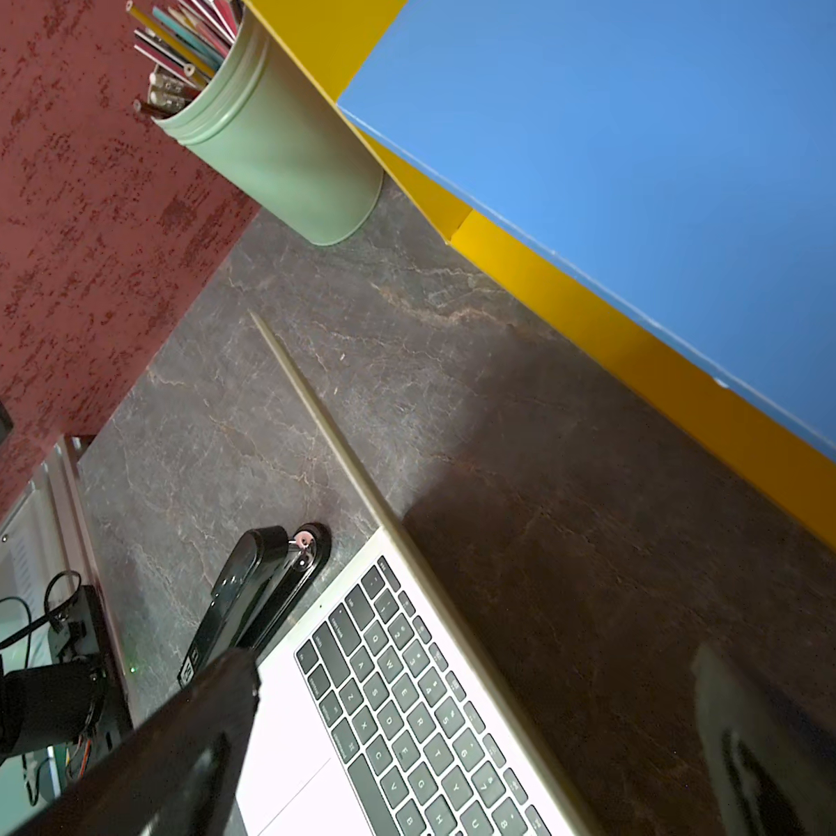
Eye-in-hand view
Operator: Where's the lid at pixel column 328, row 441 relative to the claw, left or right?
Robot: left
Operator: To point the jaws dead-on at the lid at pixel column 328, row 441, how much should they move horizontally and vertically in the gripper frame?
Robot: left: 12.1 cm, then down: 11.2 cm
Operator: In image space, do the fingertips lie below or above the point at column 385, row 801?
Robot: above
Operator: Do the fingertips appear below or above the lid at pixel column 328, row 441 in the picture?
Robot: below
